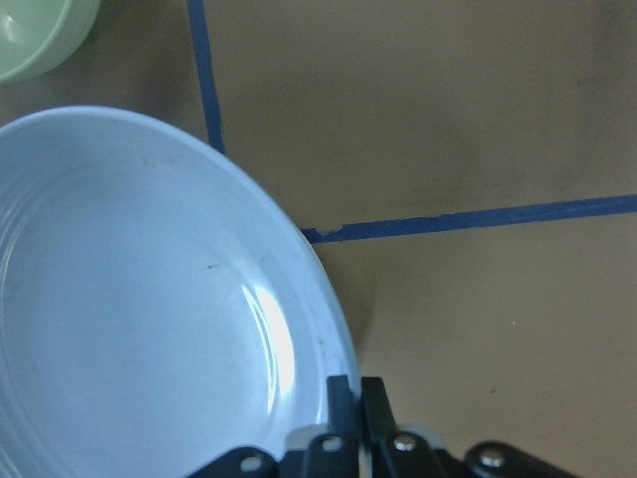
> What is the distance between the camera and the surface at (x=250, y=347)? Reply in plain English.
Around 7.7 in.
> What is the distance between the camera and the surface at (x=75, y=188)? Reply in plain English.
Around 7.3 in.
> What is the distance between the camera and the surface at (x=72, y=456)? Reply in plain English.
Around 8.2 in.
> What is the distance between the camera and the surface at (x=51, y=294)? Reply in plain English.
Around 8.0 in.
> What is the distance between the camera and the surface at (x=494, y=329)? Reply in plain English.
Around 10.9 in.
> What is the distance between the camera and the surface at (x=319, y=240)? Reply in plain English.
Around 11.1 in.
